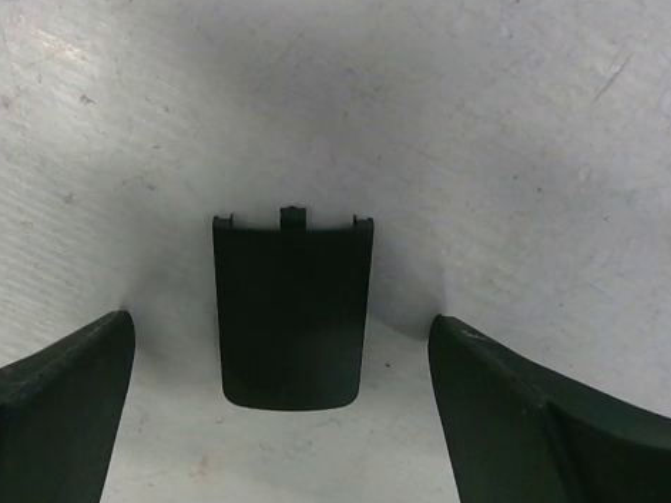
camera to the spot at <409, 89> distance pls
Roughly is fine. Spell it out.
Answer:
Twelve centimetres.
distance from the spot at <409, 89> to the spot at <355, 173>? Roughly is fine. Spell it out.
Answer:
Two centimetres.
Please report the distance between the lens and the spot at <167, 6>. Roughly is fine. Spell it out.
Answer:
Eleven centimetres.
